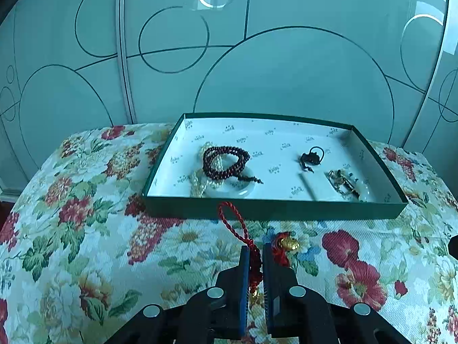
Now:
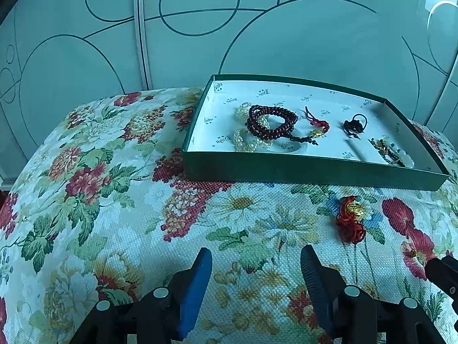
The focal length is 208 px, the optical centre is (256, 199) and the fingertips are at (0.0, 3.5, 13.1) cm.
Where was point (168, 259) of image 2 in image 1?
[130, 278]
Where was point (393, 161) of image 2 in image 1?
[347, 191]
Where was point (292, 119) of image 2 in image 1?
[245, 158]
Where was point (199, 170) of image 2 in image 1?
[156, 210]
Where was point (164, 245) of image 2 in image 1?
[128, 268]
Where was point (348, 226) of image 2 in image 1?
[276, 260]
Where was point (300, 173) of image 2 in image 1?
[242, 211]
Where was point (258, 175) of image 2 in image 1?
[205, 213]
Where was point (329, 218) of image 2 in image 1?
[263, 252]
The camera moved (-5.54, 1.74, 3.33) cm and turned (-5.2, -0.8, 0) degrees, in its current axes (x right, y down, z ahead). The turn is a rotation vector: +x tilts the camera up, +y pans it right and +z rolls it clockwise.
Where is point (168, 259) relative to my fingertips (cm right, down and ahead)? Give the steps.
In image 1: (130, 278)
Lens distortion: too large to triangulate
Depth by eye ≈ 14.0 cm
Right of the camera ≈ -6.6 cm
Down from the camera ≈ 4.4 cm
From the fingertips = (right, down, depth) - fingertips = (-6.6, 4.4, 14.0) - (0.0, 3.5, 13.1) = (-6.6, 0.9, 0.9) cm
If I closed now, would that point be between the fingertips? no
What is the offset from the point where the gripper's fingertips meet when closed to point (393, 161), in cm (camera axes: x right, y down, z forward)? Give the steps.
In image 1: (347, 191)
Lens distortion: too large to triangulate
Depth by eye ≈ 24.1 cm
Right of the camera ≈ 19.1 cm
Down from the camera ≈ -5.4 cm
From the fingertips = (right, down, depth) - fingertips = (19.1, -5.4, 24.1) - (0.0, 3.5, 13.1) = (19.1, -8.9, 11.0) cm
If I closed now, would that point be between the fingertips? no
